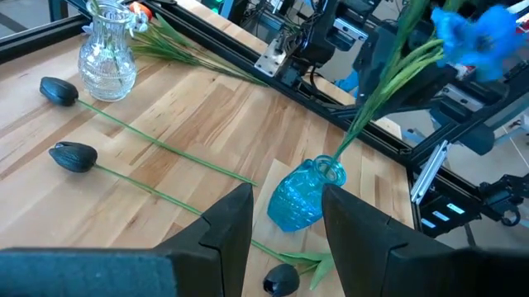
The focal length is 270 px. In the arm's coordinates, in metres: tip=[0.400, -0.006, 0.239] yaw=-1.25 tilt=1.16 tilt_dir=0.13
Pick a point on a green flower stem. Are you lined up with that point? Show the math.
Green flower stem: at (87, 106)
Going straight down, the gripper lands: below the image
Gap right in the image: about -0.191 m
Gap up in the image: about 0.245 m
Image right, in the arm's axes = (cos(yaw), sin(yaw)) = (cos(-1.25), sin(-1.25)) = (0.315, -0.949)
Image up, in the arm's axes = (-sin(yaw), cos(yaw)) = (0.949, 0.315)
Move = gap right * image right + gap up * image up = -0.191 * (0.315, -0.949) + 0.245 * (0.949, 0.315) = (0.172, 0.258) m
Target = tip + move = (0.400, -0.006) + (0.172, 0.258) = (0.572, 0.252) m
Distance to move = sqrt(0.172^2 + 0.258^2) = 0.310 m
Lined up (within 0.02 m)? 0.310 >= 0.02, so no
